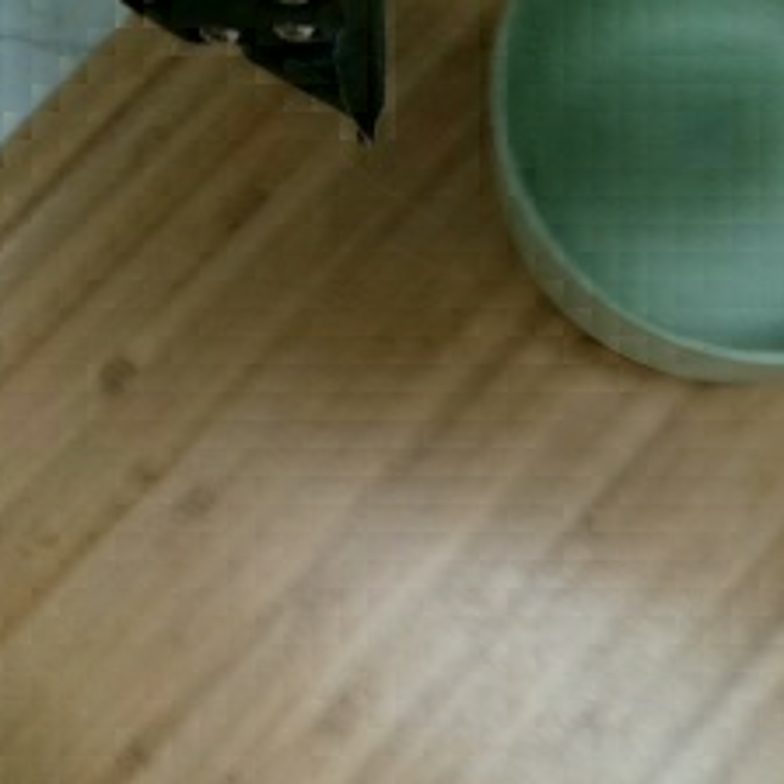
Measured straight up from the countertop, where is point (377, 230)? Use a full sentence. Point (377, 230) is 0.017 metres above the countertop.
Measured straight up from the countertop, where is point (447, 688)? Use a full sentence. Measured up from the countertop, point (447, 688) is at 0.017 metres.
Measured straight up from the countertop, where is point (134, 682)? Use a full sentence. Measured up from the countertop, point (134, 682) is at 0.017 metres.
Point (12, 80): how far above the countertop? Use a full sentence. Measured up from the countertop, point (12, 80) is at 0.000 metres.
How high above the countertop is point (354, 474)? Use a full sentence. Relative to the countertop, the height of point (354, 474) is 0.017 metres.
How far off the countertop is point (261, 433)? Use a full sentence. Measured up from the countertop, point (261, 433) is at 0.017 metres.
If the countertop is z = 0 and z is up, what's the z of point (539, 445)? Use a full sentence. Measured up from the countertop, point (539, 445) is at 0.017 metres.
